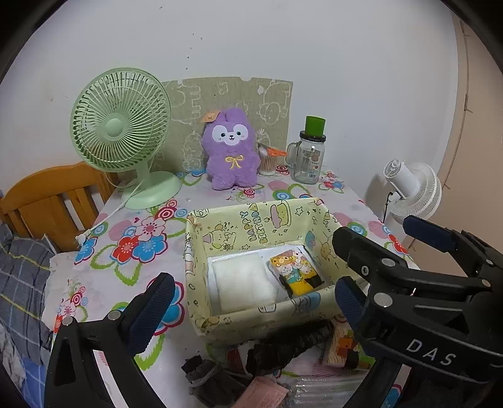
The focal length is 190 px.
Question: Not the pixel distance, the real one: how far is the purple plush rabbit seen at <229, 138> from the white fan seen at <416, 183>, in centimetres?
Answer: 71.7 cm

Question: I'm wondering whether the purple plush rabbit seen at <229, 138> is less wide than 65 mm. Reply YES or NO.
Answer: NO.

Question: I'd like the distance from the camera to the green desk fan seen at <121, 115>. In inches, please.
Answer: It's roughly 9.4 in from the lens.

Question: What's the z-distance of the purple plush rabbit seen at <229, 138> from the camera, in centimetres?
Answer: 44.3 cm, roughly.

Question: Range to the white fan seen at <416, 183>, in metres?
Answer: It's roughly 0.554 m from the lens.

